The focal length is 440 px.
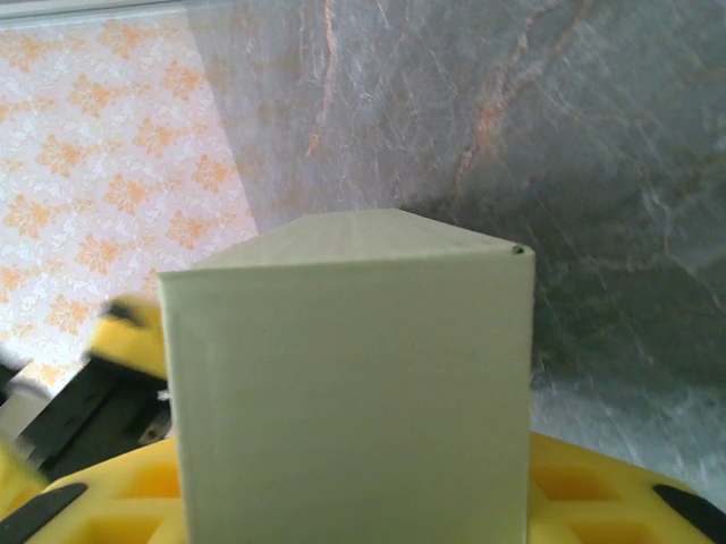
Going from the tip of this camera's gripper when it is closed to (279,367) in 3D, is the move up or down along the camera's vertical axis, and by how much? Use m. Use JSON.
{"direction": "up", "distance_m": 0.023}

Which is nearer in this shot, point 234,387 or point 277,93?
point 234,387

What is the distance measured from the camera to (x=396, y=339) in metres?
0.052

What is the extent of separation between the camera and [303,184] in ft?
1.071

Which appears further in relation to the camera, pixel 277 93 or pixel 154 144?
pixel 154 144

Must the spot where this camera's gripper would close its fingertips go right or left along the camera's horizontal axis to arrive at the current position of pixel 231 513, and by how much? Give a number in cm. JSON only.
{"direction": "left", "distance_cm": 1.7}

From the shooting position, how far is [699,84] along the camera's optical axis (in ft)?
0.245

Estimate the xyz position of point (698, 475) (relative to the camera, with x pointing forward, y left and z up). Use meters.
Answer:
(0.099, -0.075, -0.047)

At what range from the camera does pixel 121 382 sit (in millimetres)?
267

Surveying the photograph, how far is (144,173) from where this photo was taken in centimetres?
64.4

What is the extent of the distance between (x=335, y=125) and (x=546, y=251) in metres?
0.147

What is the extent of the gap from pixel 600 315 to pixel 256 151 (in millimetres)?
397

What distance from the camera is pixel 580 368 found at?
123mm

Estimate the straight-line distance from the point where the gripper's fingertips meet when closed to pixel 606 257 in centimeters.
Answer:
6.8

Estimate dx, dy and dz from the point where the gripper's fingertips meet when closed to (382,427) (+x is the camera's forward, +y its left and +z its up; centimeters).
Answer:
(-4.0, -0.1, 1.6)

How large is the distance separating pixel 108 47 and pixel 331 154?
1.836 feet

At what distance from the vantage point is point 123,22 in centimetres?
62.2

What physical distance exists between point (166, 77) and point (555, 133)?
687 millimetres

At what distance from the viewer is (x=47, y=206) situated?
1.976 feet

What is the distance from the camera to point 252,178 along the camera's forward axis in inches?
20.80

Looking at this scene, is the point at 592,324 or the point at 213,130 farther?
the point at 213,130

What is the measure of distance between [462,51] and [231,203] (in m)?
0.615

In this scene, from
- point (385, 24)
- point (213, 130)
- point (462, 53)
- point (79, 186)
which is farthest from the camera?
point (213, 130)

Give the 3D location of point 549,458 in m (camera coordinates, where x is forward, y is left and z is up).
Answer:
(0.071, -0.029, -0.031)

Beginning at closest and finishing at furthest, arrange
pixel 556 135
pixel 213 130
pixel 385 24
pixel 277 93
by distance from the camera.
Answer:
1. pixel 556 135
2. pixel 385 24
3. pixel 277 93
4. pixel 213 130

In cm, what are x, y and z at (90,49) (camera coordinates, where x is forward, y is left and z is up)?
(61.0, 38.5, 30.4)

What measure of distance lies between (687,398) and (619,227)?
0.131ft
